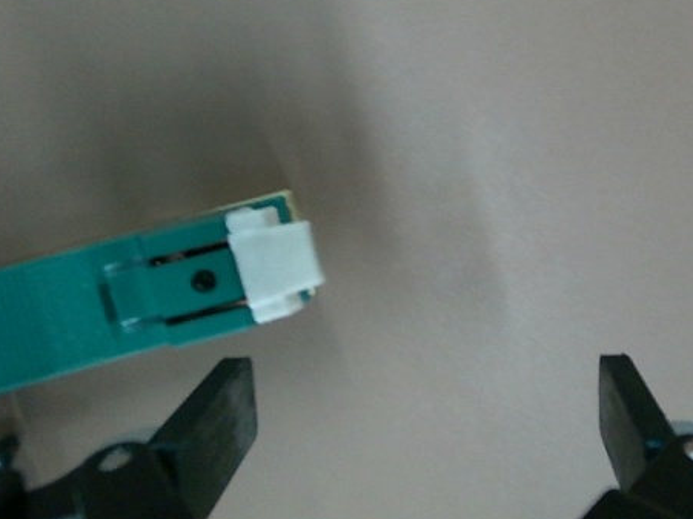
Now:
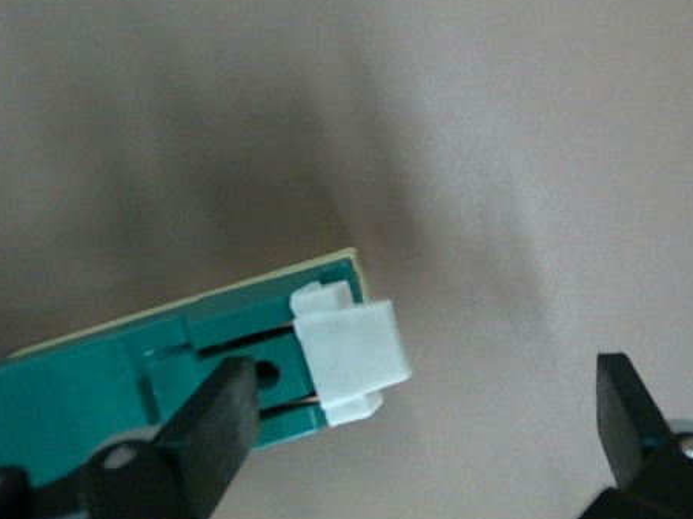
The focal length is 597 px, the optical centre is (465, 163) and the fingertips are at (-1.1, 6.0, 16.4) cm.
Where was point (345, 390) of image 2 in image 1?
[269, 292]
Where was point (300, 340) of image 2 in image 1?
[233, 251]
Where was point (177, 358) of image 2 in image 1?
[132, 269]
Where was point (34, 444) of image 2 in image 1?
[10, 338]
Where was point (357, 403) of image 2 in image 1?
[278, 303]
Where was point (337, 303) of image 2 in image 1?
[265, 222]
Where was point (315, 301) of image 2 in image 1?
[247, 221]
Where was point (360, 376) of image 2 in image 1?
[281, 281]
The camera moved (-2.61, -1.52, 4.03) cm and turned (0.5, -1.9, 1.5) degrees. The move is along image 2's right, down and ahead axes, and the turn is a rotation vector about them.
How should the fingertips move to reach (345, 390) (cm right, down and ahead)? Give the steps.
In image 1: (269, 292)
Lens distortion: small
Corrected for the turn = (269, 292) rotated by (-0.5, 1.9, -1.5) degrees = (294, 301)
Shift in y = 301 - 390 = -89 px
Pixels from centre = 301 - 163 = 138 px
Depth = (focal length * move down - pixels from centre * move ahead) / shift = (597 * (-1.52) - 138 * 4.03) / (-89) = (-907.44 - 556.14) / (-89) = -1463.58 / (-89) = 16.4 cm
Right of the camera = (x - centre x) * depth / focal length = (345 - 465) * 16.4 / 597 = -3.3 cm
Down from the camera = (y - centre y) * depth / focal length = (390 - 163) * 16.4 / 597 = 6.2 cm
From the fingertips = (right, down, depth) - fingertips = (-3.3, 6.2, 16.4) - (-1.1, 6.0, 16.4) = (-2.2, 0.2, 0.0) cm
Would closing now pinch that exact spot? maybe
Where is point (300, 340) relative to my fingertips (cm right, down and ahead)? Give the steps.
In image 1: (233, 251)
Lens distortion: small
Corrected for the turn = (233, 251) rotated by (-0.5, 1.9, -1.5) degrees = (258, 261)
Shift in y = 261 - 340 = -79 px
Pixels from centre = 261 - 163 = 98 px
Depth = (focal length * move down - pixels from centre * move ahead) / shift = (597 * (-1.52) - 98 * 4.03) / (-79) = (-907.44 - 394.94) / (-79) = -1302.38 / (-79) = 16.5 cm
Right of the camera = (x - centre x) * depth / focal length = (300 - 465) * 16.5 / 597 = -4.6 cm
Down from the camera = (y - centre y) * depth / focal length = (340 - 163) * 16.5 / 597 = 4.9 cm
From the fingertips = (right, down, depth) - fingertips = (-4.6, 4.9, 16.5) - (-1.1, 6.0, 16.4) = (-3.5, -1.1, 0.1) cm
Would closing now pinch that exact spot? maybe
